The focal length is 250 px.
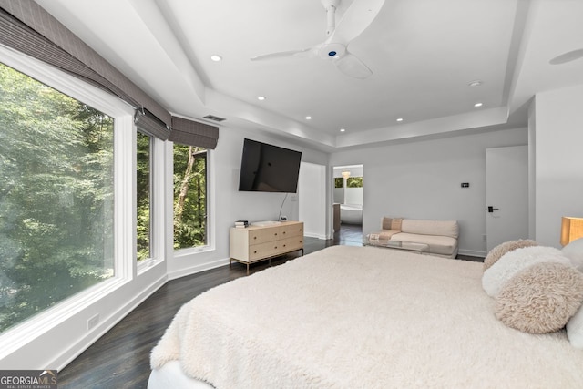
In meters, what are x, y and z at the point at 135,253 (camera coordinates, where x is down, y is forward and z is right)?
(0.63, 2.69, -1.67)

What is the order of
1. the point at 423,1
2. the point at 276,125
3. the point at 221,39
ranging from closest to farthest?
the point at 423,1, the point at 221,39, the point at 276,125

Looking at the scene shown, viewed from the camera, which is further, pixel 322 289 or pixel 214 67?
pixel 214 67

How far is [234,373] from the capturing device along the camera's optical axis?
3.40ft

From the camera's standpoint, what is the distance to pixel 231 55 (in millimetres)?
2529

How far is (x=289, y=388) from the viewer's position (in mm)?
841

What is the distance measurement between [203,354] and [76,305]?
150 cm

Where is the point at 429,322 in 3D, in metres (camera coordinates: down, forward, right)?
(0.56, 1.11, 0.61)

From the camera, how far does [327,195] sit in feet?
21.9

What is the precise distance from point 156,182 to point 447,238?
4851mm

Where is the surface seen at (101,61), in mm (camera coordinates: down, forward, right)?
(-1071, 2029, -1530)

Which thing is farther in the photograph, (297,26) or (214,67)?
(214,67)

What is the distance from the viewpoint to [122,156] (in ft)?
8.52

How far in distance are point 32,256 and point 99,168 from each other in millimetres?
966

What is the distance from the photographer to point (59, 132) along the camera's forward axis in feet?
6.34

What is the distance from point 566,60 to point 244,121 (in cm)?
353

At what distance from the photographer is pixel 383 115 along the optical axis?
4.39 m

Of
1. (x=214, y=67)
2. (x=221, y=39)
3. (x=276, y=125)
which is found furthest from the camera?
(x=276, y=125)

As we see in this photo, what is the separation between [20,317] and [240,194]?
3.04 m

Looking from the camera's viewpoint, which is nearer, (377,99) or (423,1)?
(423,1)

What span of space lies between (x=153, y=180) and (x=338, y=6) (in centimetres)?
291

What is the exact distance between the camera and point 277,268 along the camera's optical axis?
1926 millimetres

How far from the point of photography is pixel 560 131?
2689 millimetres
